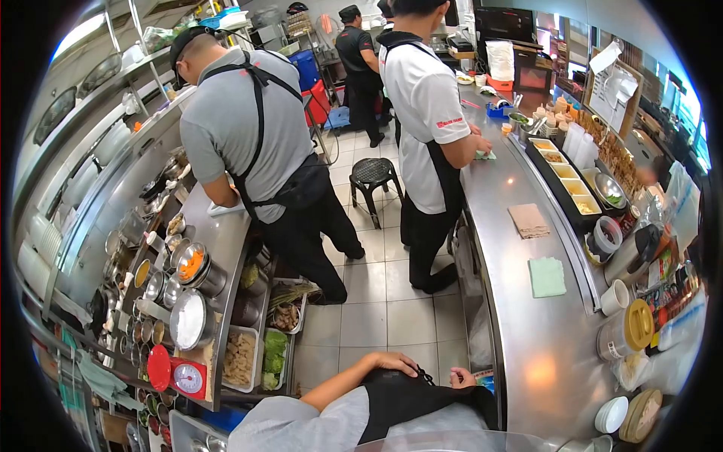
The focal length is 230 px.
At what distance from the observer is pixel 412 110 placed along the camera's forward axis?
56.1 cm

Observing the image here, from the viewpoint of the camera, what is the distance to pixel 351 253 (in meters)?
1.719

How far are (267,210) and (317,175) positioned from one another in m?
0.241

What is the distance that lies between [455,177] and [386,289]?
38.34 inches

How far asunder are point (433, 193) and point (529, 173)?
0.453 m

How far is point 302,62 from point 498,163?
2.695 m

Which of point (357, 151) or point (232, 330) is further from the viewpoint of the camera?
point (357, 151)

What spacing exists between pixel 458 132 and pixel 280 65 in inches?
23.55

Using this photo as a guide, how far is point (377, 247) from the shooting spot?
1806 mm

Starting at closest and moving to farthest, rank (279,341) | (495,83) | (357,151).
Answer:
(279,341), (495,83), (357,151)

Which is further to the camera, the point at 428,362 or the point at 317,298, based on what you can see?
the point at 317,298

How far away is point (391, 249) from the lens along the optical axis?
1748 mm

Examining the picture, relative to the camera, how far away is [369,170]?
5.465 ft

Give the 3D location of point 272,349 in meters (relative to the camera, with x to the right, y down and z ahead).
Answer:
(-0.499, 0.667, 1.048)

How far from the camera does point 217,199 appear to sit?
650mm

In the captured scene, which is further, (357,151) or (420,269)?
(357,151)

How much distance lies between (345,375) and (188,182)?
2.570 metres

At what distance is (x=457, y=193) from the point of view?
872 millimetres

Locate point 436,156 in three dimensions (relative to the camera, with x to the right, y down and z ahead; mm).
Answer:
(248, -244, 755)

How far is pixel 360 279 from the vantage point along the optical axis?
65.04 inches

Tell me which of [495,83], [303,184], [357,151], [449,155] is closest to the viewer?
[449,155]

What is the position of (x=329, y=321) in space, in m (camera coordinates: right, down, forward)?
(-0.247, 0.650, 1.474)

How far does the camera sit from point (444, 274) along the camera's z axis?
144.7 cm
